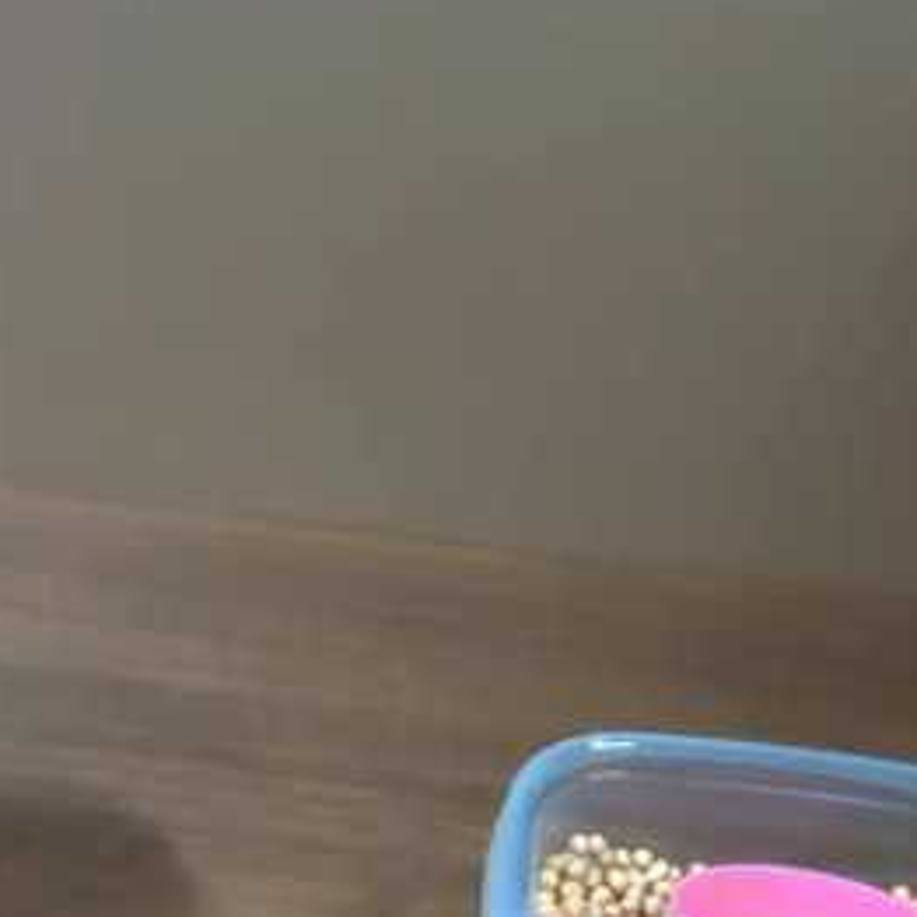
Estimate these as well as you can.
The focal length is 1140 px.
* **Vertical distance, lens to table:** 261 millimeters
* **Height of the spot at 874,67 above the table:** 264 millimeters
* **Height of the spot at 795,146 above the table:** 226 millimeters
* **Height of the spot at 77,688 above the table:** 0 millimeters
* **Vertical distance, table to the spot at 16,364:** 70 millimeters
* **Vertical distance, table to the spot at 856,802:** 65 millimeters
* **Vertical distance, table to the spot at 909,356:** 133 millimeters
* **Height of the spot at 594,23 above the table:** 267 millimeters
